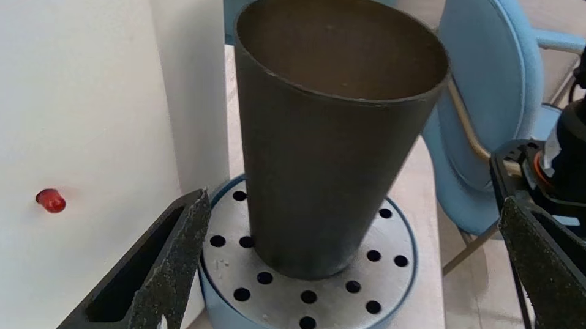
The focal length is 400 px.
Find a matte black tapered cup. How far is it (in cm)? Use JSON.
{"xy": [342, 69], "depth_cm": 17.8}
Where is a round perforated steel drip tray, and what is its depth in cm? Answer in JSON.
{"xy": [274, 312], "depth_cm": 19.0}
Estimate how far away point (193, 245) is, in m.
0.115
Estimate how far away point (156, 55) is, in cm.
11.6
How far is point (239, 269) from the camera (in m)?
0.202
